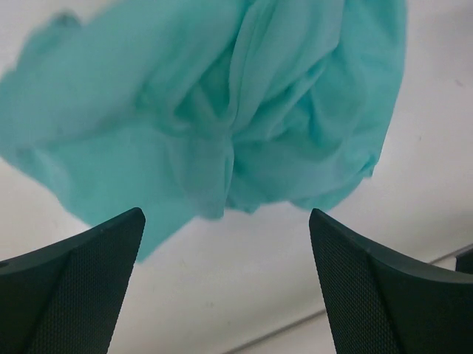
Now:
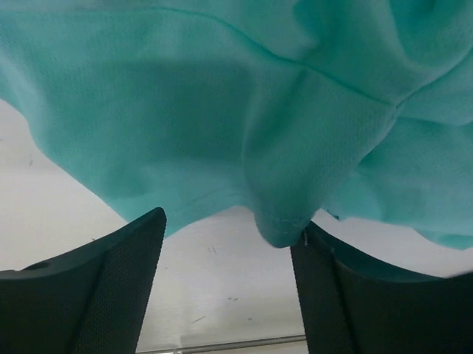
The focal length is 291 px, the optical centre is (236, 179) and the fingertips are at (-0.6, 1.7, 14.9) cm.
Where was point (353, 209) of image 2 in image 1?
[251, 200]
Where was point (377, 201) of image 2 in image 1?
[259, 191]
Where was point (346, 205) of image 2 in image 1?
[246, 199]
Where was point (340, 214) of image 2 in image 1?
[249, 209]
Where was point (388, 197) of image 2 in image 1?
[263, 186]
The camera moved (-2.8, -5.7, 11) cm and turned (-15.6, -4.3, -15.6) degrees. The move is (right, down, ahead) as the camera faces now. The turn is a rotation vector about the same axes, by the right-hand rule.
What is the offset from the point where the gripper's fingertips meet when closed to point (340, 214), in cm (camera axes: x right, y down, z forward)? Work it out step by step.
Same point in image 1: (249, 209)
Lens distortion: small
Without the rotation = (249, 209) rotated by (15.6, 4.3, 15.6) degrees = (273, 136)
Disparity in y = 136 - 214 = -78 px
Pixels from centre = 136 - 179 = -43 px
Depth = (focal length * move down - pixels from centre * move ahead) / disparity = (291 * (-5.7) - (-43) * 11) / (-78) = (-1658.7 - (-473)) / (-78) = -1185.7 / (-78) = 15.2 cm
Right of the camera = (x - centre x) * depth / focal length = (340 - 236) * 15.2 / 291 = 5.4 cm
Down from the camera = (y - centre y) * depth / focal length = (214 - 179) * 15.2 / 291 = 1.8 cm
Offset = (right, down, depth) - fingertips = (5.4, 1.8, 15.2) - (-0.6, 1.7, 14.9) = (6.0, 0.1, 0.3) cm
Between the fingers? no
